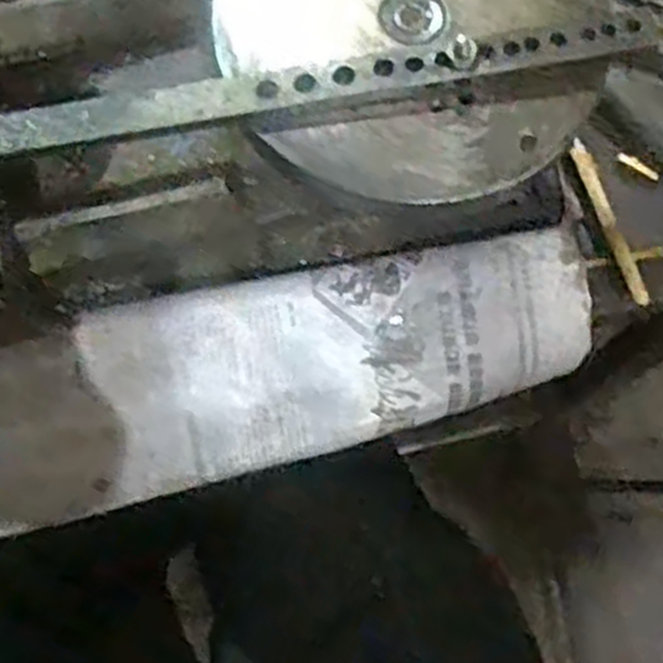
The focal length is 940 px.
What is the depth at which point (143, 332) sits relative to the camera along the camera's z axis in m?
0.526

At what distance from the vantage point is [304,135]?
1.413ft

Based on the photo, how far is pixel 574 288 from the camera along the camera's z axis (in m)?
0.532

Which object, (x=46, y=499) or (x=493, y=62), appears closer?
(x=493, y=62)

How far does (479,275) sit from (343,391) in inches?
4.02

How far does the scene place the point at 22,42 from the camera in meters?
0.474

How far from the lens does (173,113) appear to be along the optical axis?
0.423 m

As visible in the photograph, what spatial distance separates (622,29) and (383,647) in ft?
1.129

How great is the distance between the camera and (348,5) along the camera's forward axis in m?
0.450

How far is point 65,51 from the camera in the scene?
484 millimetres

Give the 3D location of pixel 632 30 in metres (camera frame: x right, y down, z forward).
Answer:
(0.142, -0.142, 0.430)

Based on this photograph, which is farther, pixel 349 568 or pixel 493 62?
pixel 349 568

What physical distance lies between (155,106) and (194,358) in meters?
0.159

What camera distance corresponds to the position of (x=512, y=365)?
54.5 cm

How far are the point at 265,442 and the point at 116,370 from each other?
0.309ft

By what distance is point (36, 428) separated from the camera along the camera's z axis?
53.9cm

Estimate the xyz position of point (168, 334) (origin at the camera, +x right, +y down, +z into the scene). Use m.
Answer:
(-0.090, 0.001, 0.527)

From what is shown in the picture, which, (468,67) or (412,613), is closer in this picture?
(468,67)

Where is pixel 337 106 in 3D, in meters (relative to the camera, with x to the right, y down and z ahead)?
(0.003, -0.104, 0.429)

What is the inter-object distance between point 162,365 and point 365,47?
211 millimetres

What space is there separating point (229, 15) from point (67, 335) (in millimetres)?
199
